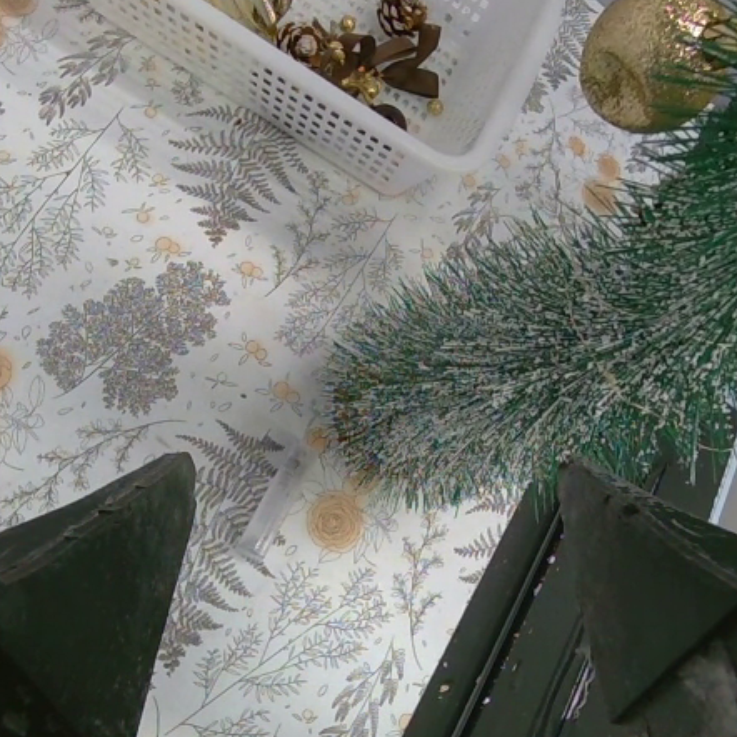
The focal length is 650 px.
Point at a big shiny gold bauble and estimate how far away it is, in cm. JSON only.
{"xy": [642, 39], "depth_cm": 16.2}
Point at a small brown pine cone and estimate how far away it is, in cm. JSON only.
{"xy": [402, 10], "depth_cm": 54.4}
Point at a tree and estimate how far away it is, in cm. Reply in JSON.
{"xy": [714, 299], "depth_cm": 17.6}
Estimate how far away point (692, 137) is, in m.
0.169
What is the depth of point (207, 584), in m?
0.407
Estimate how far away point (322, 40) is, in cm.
50.1
